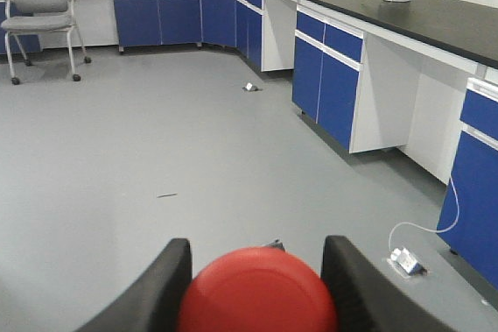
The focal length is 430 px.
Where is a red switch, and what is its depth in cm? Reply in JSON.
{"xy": [256, 319], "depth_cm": 10.0}
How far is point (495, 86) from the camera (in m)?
1.25
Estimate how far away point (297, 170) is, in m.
2.20
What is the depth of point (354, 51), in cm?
202.3
